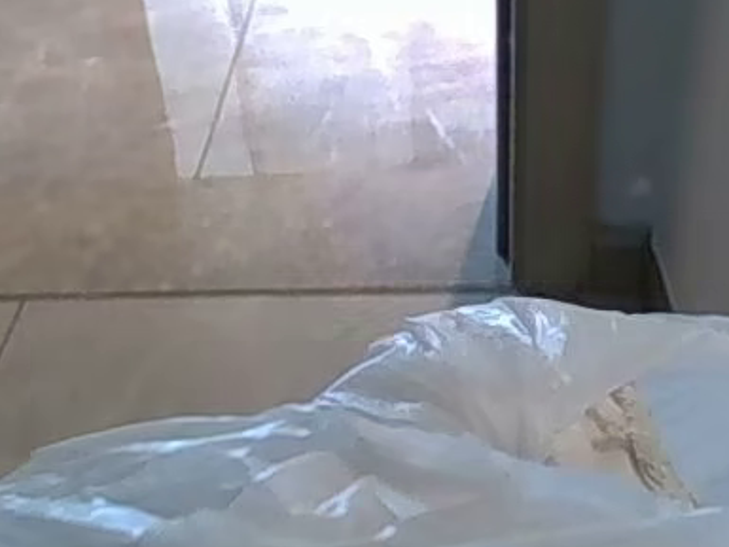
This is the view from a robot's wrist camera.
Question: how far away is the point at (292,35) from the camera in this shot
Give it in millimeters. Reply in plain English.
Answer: Along the camera's viewing axis, the point at (292,35) is 1894 millimeters out.

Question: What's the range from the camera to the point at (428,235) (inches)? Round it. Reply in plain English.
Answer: The camera is separated from the point at (428,235) by 56 inches.

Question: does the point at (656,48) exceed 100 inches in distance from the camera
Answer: no

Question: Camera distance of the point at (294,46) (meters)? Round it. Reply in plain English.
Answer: The range from the camera to the point at (294,46) is 1.86 meters.

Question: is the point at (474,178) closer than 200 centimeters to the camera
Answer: yes

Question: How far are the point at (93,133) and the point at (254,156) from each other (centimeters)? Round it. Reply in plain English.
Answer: The vector from the point at (93,133) to the point at (254,156) has a length of 24 centimeters.

